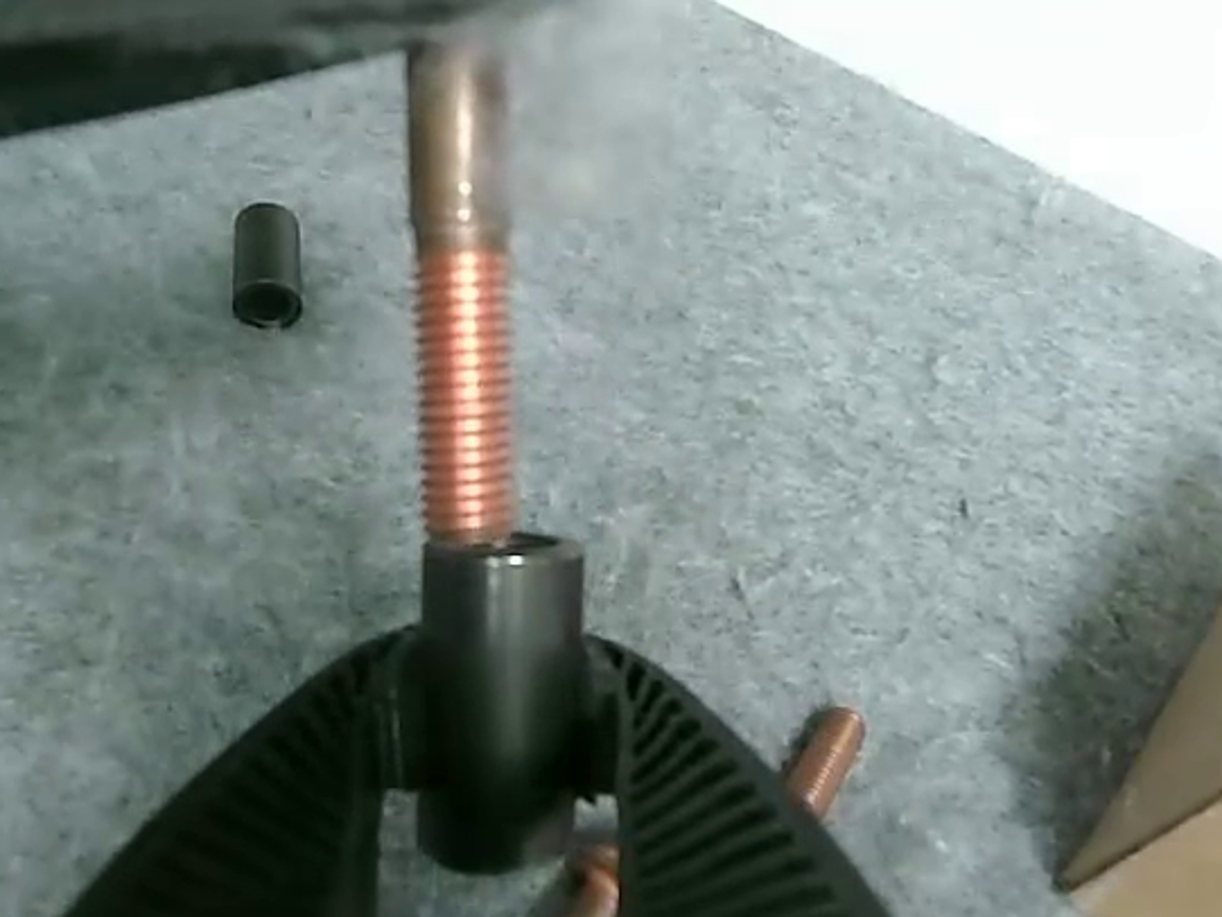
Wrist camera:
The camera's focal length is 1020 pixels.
**From the camera's point of view, is the black sleeve at 502,667 or the spare sleeve at 269,265 farther away?**
the spare sleeve

**I'd like to know the width of the spare sleeve at 269,265.**
1.7 cm

**Based on this photo, what's the distance between the black sleeve at 502,667 and the spare sleeve at 269,265?**
18.1 cm

